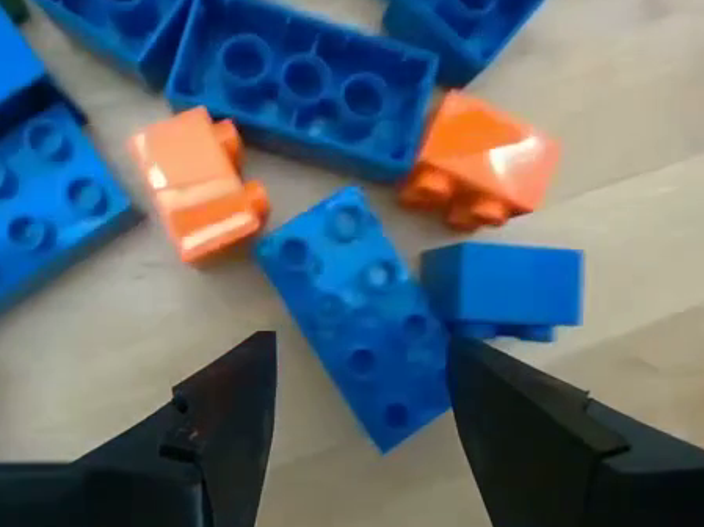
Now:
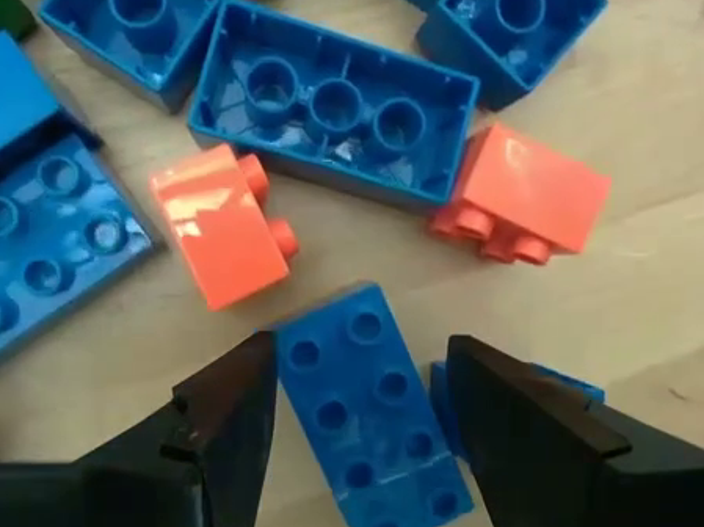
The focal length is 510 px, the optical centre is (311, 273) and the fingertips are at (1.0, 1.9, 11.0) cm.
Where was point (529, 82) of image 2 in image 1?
[485, 58]
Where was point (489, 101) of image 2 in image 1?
[449, 79]
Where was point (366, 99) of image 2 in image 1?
[333, 73]
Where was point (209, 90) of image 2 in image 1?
[186, 63]
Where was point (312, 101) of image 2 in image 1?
[283, 75]
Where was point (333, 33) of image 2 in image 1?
[300, 15]
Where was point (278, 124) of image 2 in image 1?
[251, 96]
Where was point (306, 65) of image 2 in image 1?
[277, 43]
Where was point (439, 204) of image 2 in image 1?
[403, 169]
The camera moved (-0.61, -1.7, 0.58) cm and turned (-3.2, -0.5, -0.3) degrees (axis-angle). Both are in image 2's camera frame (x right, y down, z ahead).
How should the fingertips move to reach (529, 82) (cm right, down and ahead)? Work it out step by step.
Same point in image 1: (485, 58)
Lens distortion: small
Corrected for the turn = (485, 58) rotated by (3.2, 0.5, 0.3) degrees = (496, 24)
Shift in y = 24 - 82 = -58 px
Pixels from centre = 24 - 273 = -249 px
Depth = (focal length * move down - pixels from centre * move ahead) / shift = (510 * (-1.7) - (-249) * 0.58) / (-58) = (-867 - (-144.42)) / (-58) = -722.58 / (-58) = 12.5 cm
Right of the camera = (x - centre x) * depth / focal length = (529 - 311) * 12.5 / 510 = 5.3 cm
Down from the camera = (y - centre y) * depth / focal length = (82 - 273) * 12.5 / 510 = -4.7 cm
Offset = (right, down, depth) - fingertips = (5.3, -4.7, 12.5) - (1.0, 1.9, 11.0) = (4.3, -6.6, 1.5) cm
Between the fingers? no
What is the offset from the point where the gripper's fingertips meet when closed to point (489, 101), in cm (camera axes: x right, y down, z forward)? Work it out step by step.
Same point in image 1: (449, 79)
Lens distortion: small
Corrected for the turn = (449, 79) rotated by (3.2, 0.5, 0.3) degrees = (458, 46)
Shift in y = 46 - 101 = -55 px
Pixels from centre = 46 - 273 = -227 px
Depth = (focal length * move down - pixels from centre * move ahead) / shift = (510 * (-1.7) - (-227) * 0.58) / (-55) = (-867 - (-131.66)) / (-55) = -735.34 / (-55) = 13.4 cm
Right of the camera = (x - centre x) * depth / focal length = (489 - 311) * 13.4 / 510 = 4.7 cm
Down from the camera = (y - centre y) * depth / focal length = (101 - 273) * 13.4 / 510 = -4.5 cm
Offset = (right, down, depth) - fingertips = (4.7, -4.5, 13.4) - (1.0, 1.9, 11.0) = (3.7, -6.4, 2.4) cm
Between the fingers? no
